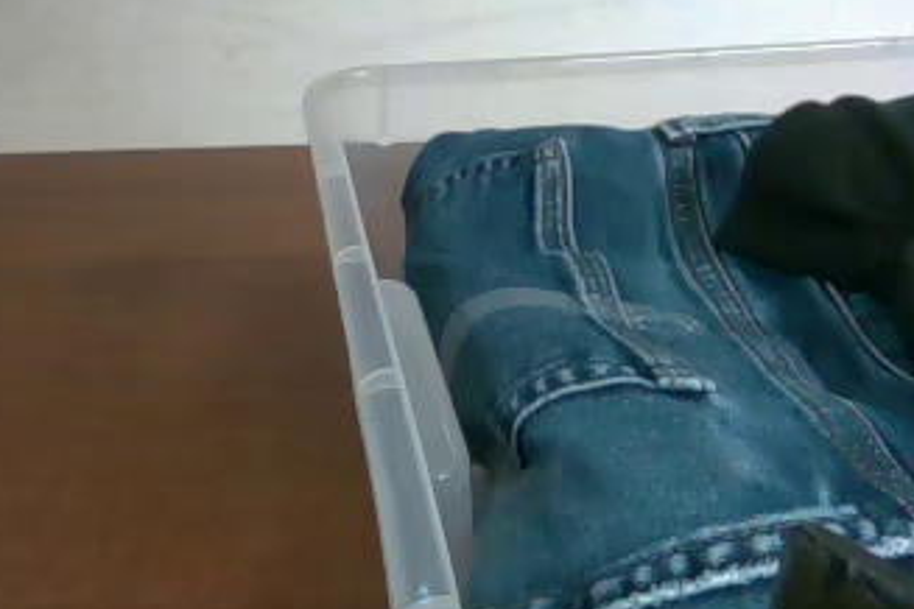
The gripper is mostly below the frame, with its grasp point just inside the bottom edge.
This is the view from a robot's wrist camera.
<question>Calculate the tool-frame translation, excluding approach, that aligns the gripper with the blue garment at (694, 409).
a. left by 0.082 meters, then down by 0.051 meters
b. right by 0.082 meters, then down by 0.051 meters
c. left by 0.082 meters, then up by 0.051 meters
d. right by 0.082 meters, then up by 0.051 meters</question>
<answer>b</answer>
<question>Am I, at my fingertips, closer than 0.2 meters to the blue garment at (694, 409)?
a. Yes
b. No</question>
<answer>a</answer>
